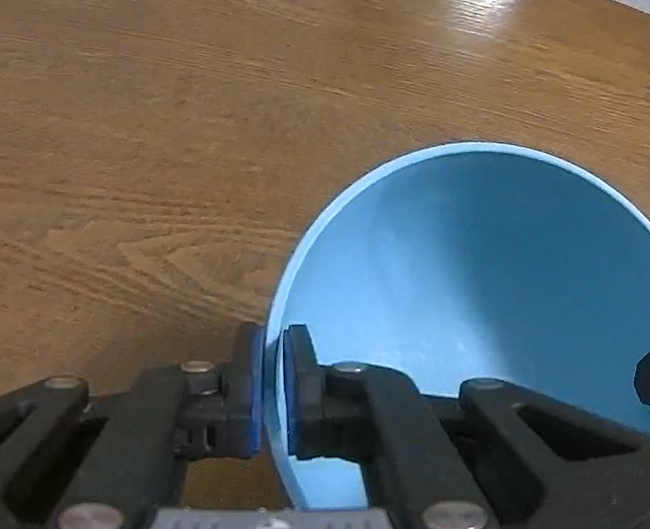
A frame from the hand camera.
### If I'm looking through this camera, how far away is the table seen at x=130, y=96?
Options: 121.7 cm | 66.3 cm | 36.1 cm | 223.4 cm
36.1 cm

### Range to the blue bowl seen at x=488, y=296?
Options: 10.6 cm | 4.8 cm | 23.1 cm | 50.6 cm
23.1 cm

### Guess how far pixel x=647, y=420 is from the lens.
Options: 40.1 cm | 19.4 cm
19.4 cm

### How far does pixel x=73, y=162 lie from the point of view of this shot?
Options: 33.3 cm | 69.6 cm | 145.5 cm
33.3 cm

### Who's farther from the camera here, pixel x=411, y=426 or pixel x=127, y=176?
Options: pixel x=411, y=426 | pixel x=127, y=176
pixel x=127, y=176

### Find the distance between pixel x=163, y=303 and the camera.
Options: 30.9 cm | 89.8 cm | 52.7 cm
30.9 cm

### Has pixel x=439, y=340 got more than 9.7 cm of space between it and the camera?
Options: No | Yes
Yes

